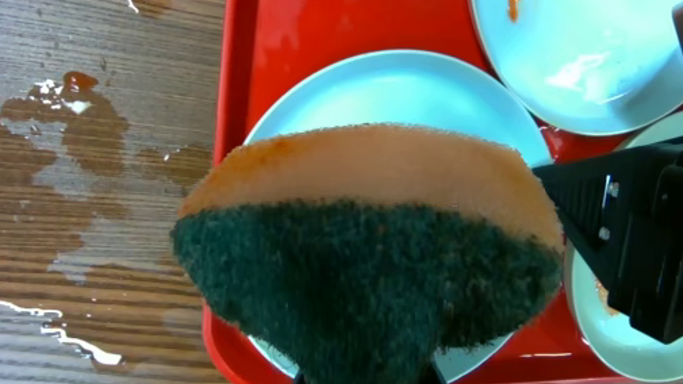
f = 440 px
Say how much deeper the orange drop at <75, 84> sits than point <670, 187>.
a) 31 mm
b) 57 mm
b
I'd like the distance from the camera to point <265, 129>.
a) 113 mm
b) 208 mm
b
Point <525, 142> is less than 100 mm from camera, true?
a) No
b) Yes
a
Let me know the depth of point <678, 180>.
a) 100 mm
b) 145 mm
b
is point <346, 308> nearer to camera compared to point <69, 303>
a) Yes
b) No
a
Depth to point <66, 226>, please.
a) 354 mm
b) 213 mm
b
